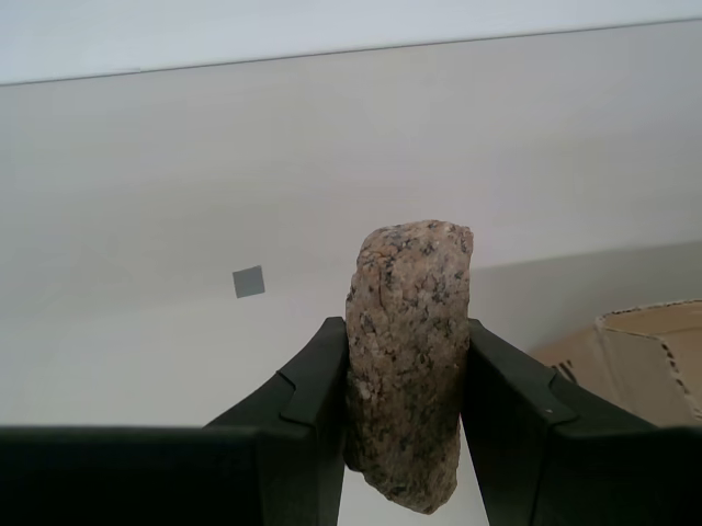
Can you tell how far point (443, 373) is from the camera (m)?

0.086 m or so.

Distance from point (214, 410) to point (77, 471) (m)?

My estimate is 0.298 m.

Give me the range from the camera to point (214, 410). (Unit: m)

That's 0.310 m.

